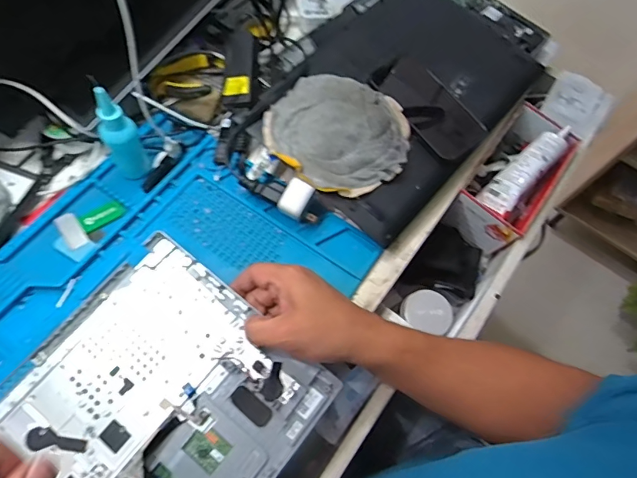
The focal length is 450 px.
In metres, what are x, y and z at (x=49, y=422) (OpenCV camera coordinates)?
(-0.234, 0.159, 0.393)

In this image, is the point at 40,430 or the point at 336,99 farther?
the point at 336,99

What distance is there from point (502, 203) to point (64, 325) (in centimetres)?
50.2

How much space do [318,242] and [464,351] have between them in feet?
0.62

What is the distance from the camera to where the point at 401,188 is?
509mm

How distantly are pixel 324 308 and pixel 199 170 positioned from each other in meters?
0.25

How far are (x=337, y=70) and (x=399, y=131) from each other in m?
0.12

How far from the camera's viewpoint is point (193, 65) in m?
0.56

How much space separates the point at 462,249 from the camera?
1.959 feet

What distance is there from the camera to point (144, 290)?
438 millimetres

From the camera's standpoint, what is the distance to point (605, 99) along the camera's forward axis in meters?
0.66

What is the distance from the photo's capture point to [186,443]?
1.289 feet

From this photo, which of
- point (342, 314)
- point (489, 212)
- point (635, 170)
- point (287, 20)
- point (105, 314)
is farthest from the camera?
point (635, 170)

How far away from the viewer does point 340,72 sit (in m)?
0.56

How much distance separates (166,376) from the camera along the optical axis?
1.354ft

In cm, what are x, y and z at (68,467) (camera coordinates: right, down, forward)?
(-21.0, 19.2, 38.0)

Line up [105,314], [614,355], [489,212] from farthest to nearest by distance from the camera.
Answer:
1. [614,355]
2. [489,212]
3. [105,314]

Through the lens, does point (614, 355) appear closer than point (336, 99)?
No

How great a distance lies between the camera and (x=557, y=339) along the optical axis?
126.0cm

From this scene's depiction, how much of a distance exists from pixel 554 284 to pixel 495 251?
825mm

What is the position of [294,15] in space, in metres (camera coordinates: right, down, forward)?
(-0.033, -0.310, 0.625)

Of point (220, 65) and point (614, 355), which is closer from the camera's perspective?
point (220, 65)

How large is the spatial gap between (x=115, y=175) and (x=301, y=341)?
295mm
